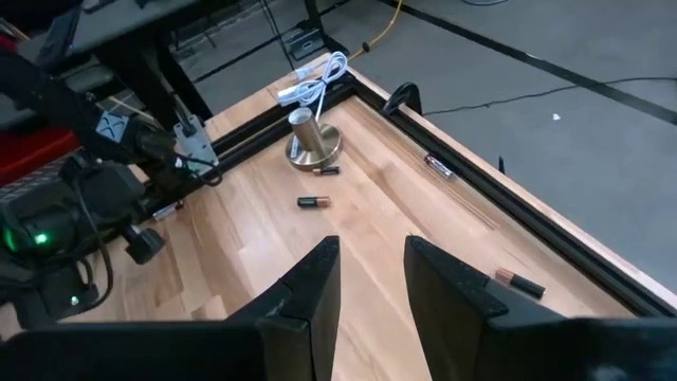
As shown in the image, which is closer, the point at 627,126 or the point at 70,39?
the point at 70,39

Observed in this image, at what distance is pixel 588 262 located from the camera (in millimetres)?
357

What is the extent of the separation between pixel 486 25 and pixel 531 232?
88.96 inches

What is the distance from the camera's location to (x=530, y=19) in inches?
84.77

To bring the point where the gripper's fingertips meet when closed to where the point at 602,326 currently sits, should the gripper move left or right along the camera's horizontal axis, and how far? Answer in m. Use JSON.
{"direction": "right", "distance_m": 0.017}

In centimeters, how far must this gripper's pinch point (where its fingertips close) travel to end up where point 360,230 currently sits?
36.3

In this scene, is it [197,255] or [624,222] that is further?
[624,222]

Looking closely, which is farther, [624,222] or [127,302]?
[624,222]

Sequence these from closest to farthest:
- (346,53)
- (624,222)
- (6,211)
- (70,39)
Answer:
(6,211), (70,39), (624,222), (346,53)

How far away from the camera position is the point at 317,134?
0.551 meters

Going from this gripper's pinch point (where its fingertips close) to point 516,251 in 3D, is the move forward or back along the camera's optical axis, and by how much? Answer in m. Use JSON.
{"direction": "forward", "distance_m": 0.289}

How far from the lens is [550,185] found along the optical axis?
1.410 meters

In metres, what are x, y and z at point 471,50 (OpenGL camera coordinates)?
(0.774, 0.867, -2.104)

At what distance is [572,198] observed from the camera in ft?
4.442

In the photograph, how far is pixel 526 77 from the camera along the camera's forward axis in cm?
184.0

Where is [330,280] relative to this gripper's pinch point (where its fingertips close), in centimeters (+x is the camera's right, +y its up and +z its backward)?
(-1.4, -0.1, 3.4)

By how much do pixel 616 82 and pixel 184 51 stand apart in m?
3.161

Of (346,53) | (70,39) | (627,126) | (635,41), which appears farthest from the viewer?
(346,53)

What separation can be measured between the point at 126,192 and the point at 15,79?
15.9cm

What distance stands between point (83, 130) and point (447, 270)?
1.702 ft

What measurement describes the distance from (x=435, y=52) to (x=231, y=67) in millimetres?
1537

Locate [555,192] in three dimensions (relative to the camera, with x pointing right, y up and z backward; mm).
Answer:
(855, -3, -1387)

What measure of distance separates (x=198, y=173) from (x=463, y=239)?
447 mm

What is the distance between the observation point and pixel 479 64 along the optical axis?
6.577 ft

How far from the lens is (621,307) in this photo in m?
0.337

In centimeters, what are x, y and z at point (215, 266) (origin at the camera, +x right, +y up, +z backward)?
(-18.7, -10.8, -49.3)

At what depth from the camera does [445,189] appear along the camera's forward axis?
47.5 cm
